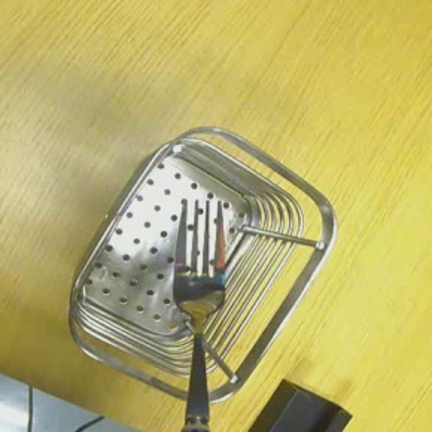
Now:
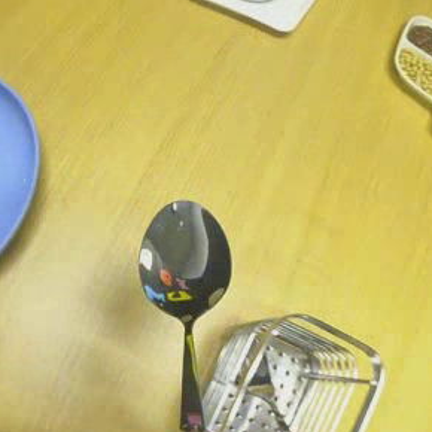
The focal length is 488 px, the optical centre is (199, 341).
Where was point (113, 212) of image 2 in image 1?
[21, 20]
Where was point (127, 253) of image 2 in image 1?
[28, 64]
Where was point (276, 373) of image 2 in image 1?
[202, 219]
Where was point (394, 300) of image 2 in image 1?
[369, 162]
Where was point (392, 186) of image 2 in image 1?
[390, 35]
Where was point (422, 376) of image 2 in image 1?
[389, 261]
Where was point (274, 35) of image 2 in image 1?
out of view
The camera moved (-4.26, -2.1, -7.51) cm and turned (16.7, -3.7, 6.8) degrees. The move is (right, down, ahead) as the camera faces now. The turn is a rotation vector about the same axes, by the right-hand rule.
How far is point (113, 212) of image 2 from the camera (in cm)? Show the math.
Same point in image 1: (21, 20)
Lens distortion: too large to triangulate
Depth by eye ≈ 33.7 cm
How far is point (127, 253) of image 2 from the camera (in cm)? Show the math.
Same point in image 1: (28, 64)
Lens distortion: too large to triangulate
Depth by eye ≈ 33.9 cm
